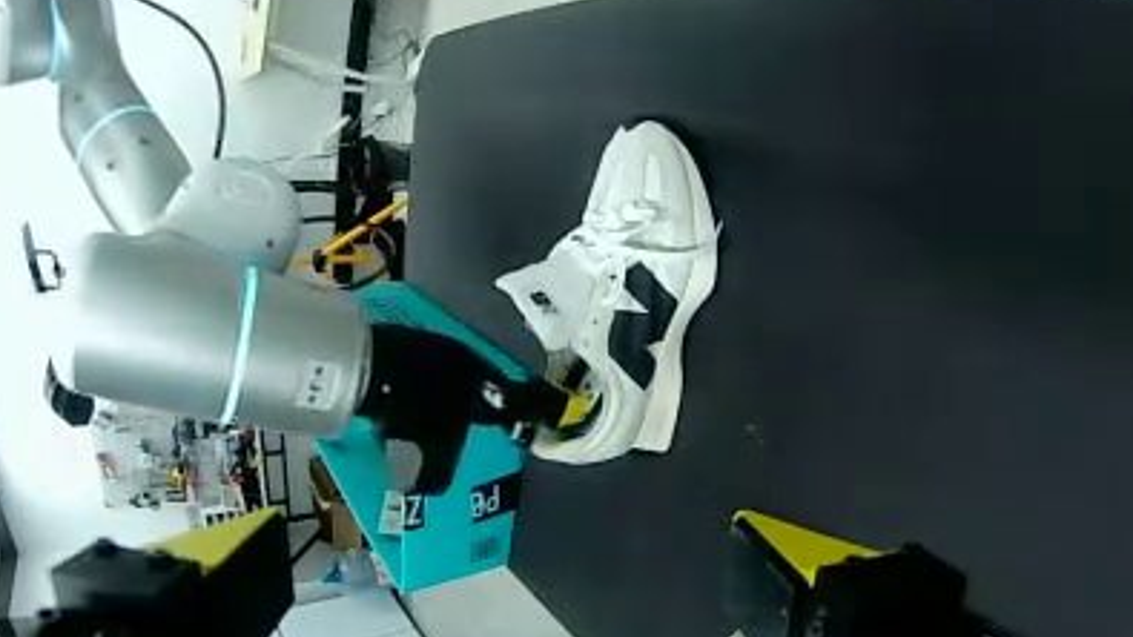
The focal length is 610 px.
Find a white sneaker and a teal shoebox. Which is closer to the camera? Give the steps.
White sneaker: at (612, 296), depth ≈ 45.9 cm
Teal shoebox: at (446, 538), depth ≈ 69.4 cm
Compare the depths: 45.9 < 69.4
Answer: white sneaker
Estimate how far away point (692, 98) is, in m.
0.463
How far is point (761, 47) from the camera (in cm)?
39.8
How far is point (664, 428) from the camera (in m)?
0.503
